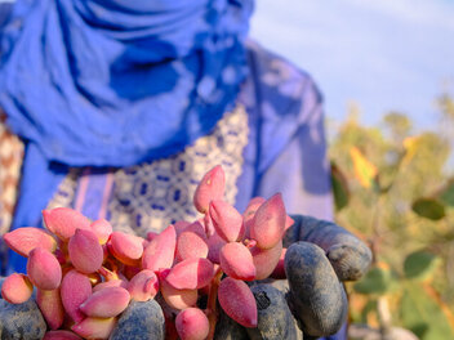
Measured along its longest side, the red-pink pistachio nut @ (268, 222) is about 3.1cm.
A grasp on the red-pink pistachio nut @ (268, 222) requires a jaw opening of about 1.7cm.
